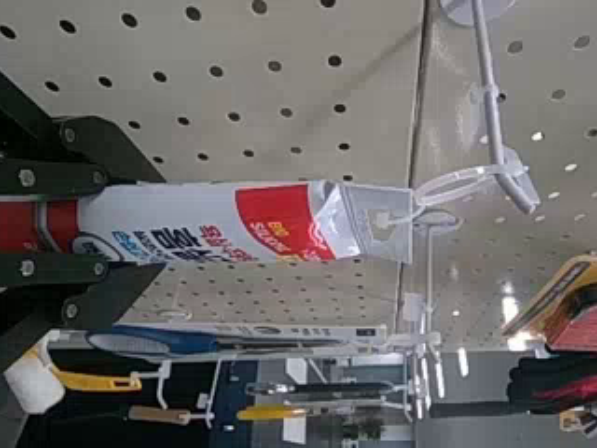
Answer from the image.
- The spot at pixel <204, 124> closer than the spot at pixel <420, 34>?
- Nope.
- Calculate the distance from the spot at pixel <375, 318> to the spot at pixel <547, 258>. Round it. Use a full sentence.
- The real-world distance between the spot at pixel <375, 318> and the spot at pixel <547, 258> is approximately 21 centimeters.
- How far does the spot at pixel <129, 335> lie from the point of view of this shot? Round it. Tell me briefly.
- The spot at pixel <129, 335> sits 27 centimeters from the camera.
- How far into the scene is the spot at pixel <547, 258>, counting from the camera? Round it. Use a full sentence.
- The z-distance from the camera to the spot at pixel <547, 258> is 33 centimeters.
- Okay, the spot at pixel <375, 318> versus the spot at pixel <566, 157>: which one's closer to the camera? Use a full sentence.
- In the comparison between the spot at pixel <375, 318> and the spot at pixel <566, 157>, the closer to the camera is the spot at pixel <566, 157>.
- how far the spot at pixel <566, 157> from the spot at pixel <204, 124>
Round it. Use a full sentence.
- Going straight from the spot at pixel <566, 157> to the spot at pixel <204, 124> covers 21 centimeters.
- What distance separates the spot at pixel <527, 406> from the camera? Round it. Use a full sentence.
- The spot at pixel <527, 406> lies at roughly 39 centimeters from the camera.
